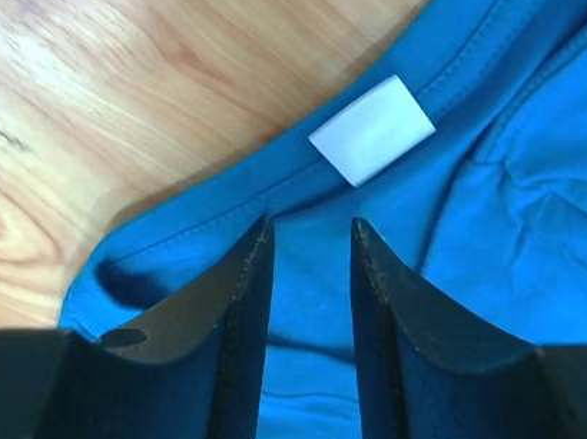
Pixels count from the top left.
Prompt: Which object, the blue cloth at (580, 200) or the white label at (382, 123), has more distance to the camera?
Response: The blue cloth.

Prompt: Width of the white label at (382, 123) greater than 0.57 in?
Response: Yes.

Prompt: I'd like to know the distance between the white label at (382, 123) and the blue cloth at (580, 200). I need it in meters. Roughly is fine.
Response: About 0.07 m.

